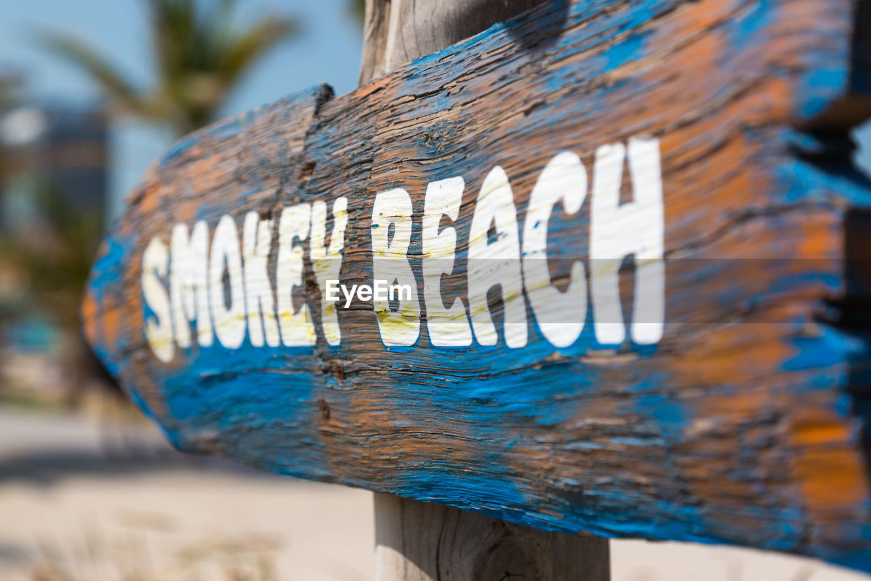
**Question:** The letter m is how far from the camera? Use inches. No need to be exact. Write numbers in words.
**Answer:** Thirty-four inches.

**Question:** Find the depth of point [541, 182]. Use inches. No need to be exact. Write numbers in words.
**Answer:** Twenty-four inches.

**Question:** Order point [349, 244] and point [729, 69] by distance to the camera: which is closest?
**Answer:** Point [729, 69].

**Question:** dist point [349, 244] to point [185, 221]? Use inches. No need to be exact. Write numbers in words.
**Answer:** Eight inches.

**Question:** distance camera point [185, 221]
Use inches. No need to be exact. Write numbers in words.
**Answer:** Thirty-five inches.

